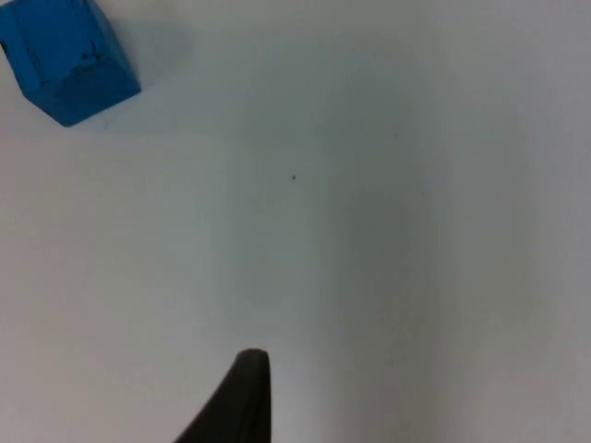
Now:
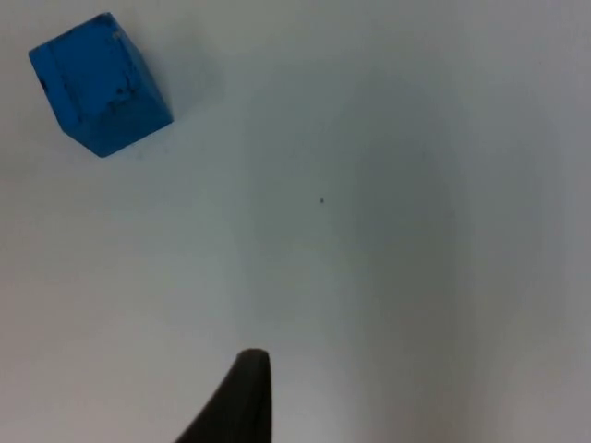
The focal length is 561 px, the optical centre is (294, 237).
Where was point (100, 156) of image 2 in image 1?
[64, 125]
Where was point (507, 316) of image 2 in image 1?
[474, 296]
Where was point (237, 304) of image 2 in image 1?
[205, 280]
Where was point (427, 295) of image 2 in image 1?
[396, 275]
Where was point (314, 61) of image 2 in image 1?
[289, 34]
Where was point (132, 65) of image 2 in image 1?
[98, 29]
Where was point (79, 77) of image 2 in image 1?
[42, 41]
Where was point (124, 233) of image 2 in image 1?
[88, 205]
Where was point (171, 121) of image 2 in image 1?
[139, 90]
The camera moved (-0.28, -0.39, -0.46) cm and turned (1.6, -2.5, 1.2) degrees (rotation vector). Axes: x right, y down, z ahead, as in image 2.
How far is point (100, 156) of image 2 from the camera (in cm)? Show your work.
In image 1: (64, 125)
Lens distortion: small
With the camera's turn undone = (64, 125) rotated by (-1.6, 2.5, -1.2) degrees = (91, 147)
Disparity in x = 91 - 100 = -9 px, too small to triangulate
Estimated depth ≈ 33.5 cm
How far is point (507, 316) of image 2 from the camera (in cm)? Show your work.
In image 1: (474, 296)
Lens distortion: small
With the camera's turn undone = (474, 296) rotated by (-1.6, 2.5, -1.2) degrees = (503, 309)
Disparity in y = 309 - 316 = -7 px, too small to triangulate
Estimated depth ≈ 30.6 cm
